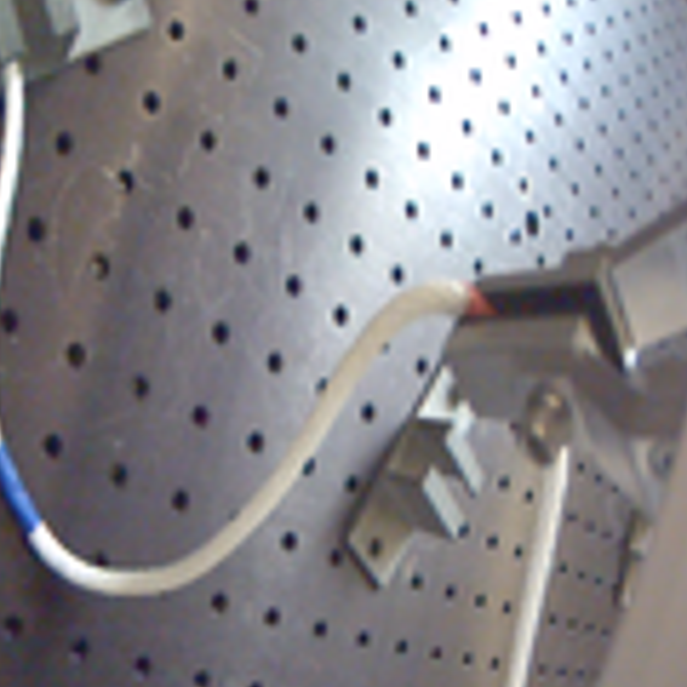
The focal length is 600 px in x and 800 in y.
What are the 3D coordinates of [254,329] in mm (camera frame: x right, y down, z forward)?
(-35, -4, 235)

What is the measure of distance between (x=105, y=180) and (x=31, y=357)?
0.054 m

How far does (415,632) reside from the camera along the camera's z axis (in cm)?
28.3

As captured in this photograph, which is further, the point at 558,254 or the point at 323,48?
the point at 558,254

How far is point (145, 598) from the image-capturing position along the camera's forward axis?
0.680ft

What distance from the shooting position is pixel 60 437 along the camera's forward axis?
0.625 feet

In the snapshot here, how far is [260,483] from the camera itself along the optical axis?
0.235 metres

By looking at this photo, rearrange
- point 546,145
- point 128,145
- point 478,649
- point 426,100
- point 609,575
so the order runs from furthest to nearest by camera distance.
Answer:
point 609,575 → point 546,145 → point 478,649 → point 426,100 → point 128,145

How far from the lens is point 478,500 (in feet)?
1.010

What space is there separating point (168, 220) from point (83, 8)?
0.221ft

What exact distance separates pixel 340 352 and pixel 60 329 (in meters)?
0.117

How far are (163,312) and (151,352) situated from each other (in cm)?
1.8

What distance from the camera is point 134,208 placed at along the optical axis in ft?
0.676

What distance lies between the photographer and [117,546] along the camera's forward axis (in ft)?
0.661

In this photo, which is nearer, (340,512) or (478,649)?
(340,512)

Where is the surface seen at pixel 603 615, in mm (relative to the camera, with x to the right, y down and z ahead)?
(187, 147, 390)

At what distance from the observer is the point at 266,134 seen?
0.237 meters
